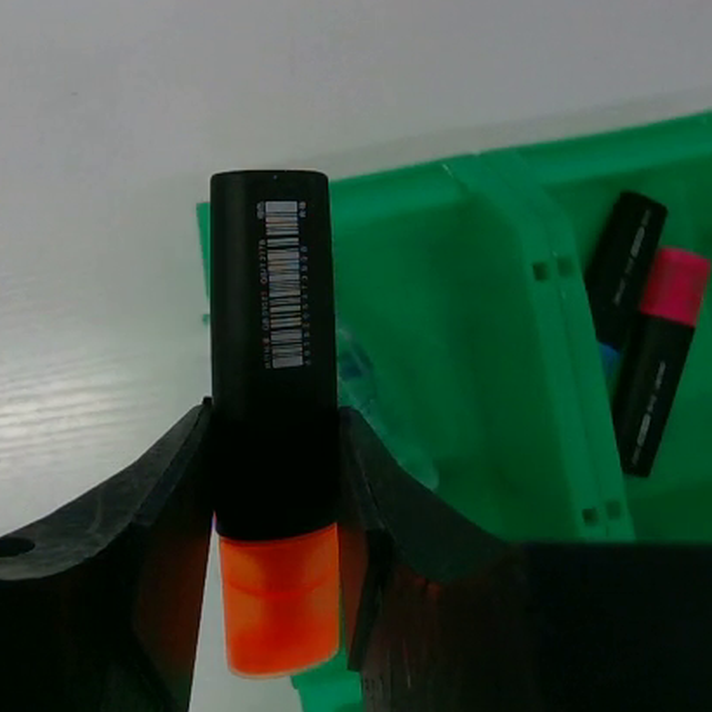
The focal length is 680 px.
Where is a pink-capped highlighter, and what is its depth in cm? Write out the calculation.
Pixel: (655, 360)
Endpoints: (628, 353), (681, 369)
Apparent span = sqrt((681 - 628)**2 + (369 - 353)**2) = 55 px
True span ~ 2.5 cm
Distance = focal length * true span / apparent span = 680 * 2.5 / 55 = 30.9 cm
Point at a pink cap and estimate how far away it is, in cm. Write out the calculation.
Pixel: (678, 276)
Endpoints: (667, 318), (686, 251)
Apparent span = sqrt((686 - 667)**2 + (318 - 251)**2) = 70 px
True span ~ 3.2 cm
Distance = focal length * true span / apparent span = 680 * 3.2 / 70 = 31.1 cm
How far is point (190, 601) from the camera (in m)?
0.108
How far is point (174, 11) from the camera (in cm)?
30.8
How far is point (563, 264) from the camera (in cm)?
24.2
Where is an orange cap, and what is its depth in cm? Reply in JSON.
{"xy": [280, 580], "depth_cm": 14.0}
